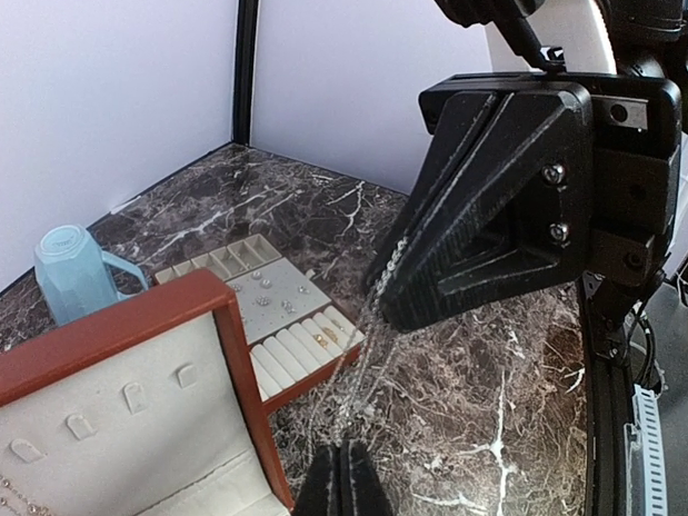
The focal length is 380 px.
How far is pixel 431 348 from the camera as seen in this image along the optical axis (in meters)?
0.411

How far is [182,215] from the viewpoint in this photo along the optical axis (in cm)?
53.3

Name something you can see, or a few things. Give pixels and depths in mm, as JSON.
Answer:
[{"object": "slotted tray", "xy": [240, 255], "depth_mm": 454}, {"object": "marble table", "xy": [487, 422], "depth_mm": 342}, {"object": "upturned pale blue mug", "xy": [76, 273], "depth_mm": 290}]

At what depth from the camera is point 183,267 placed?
0.427 m

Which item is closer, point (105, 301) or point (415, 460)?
point (415, 460)

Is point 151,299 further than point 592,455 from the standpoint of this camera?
No

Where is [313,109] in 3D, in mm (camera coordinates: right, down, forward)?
(-60, -300, 732)

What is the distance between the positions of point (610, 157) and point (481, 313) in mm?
393

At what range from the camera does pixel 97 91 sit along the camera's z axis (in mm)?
430

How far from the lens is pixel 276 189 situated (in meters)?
0.625

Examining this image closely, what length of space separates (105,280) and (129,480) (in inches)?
9.77

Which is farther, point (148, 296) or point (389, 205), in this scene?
point (389, 205)

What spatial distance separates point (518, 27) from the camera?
0.307 ft

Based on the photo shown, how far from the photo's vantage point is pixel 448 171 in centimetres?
10.6

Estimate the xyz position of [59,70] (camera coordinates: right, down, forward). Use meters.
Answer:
(-0.367, -0.243, 0.356)

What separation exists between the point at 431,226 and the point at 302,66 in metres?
0.703

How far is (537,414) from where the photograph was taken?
0.353 meters

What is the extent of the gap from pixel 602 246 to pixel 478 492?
0.275m
